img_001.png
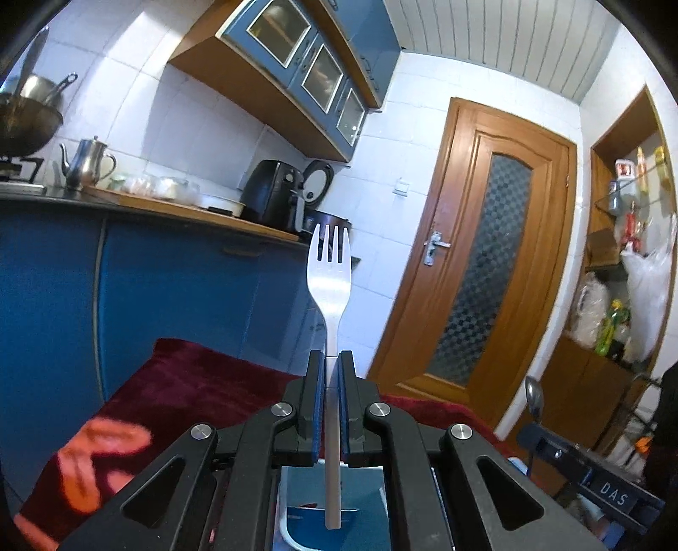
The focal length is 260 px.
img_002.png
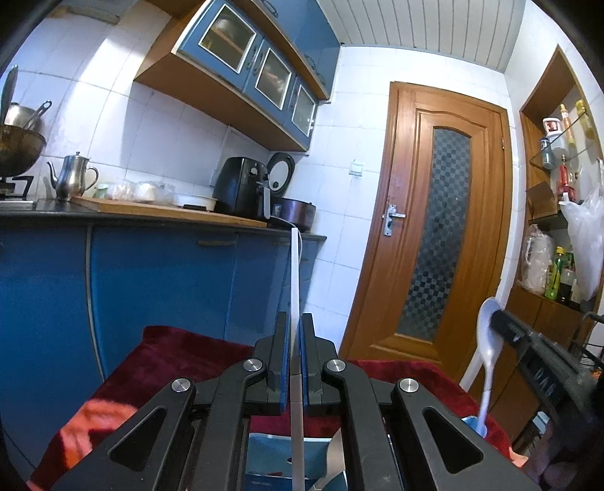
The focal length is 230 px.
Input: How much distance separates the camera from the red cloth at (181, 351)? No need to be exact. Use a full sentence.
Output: The camera sees the red cloth at (181, 351) at a depth of 32 centimeters.
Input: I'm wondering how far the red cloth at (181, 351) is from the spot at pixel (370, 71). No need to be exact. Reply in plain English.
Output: Straight-line distance, the spot at pixel (370, 71) to the red cloth at (181, 351): 188 centimeters.
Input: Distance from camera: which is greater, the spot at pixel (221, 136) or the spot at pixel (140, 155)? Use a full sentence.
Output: Of the spot at pixel (221, 136) and the spot at pixel (140, 155), the camera is farther from the spot at pixel (221, 136).
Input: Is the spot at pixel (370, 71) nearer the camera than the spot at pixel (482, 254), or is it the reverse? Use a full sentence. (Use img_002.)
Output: Depth-wise, of the spot at pixel (370, 71) and the spot at pixel (482, 254), the nearer is the spot at pixel (482, 254).
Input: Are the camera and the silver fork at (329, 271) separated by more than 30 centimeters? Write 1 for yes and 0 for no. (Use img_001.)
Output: 0
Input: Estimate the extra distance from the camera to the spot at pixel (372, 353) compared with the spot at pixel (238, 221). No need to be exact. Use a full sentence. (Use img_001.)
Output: The distance from the camera to the spot at pixel (372, 353) minus the distance to the spot at pixel (238, 221) comes out to 86 centimeters.
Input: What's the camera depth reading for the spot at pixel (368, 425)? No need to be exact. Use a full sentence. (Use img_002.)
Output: Looking through the camera, the spot at pixel (368, 425) is about 5 centimeters away.
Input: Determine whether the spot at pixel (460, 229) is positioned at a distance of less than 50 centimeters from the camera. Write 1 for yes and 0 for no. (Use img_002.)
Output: 0
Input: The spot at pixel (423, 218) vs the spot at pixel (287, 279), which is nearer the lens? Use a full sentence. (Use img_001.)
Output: Between the spot at pixel (423, 218) and the spot at pixel (287, 279), the one that comes first in depth is the spot at pixel (287, 279).
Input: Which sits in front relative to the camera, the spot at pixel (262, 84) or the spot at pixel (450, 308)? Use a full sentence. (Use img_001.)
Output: In the comparison between the spot at pixel (262, 84) and the spot at pixel (450, 308), the closer to the camera is the spot at pixel (262, 84).
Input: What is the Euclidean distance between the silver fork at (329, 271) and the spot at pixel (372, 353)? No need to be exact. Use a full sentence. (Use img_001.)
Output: The estimated distance from the spot at pixel (372, 353) to the silver fork at (329, 271) is 136 centimeters.
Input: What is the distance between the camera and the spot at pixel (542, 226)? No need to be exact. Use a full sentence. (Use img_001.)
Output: Seen from the camera, the spot at pixel (542, 226) lies at a depth of 104 centimeters.
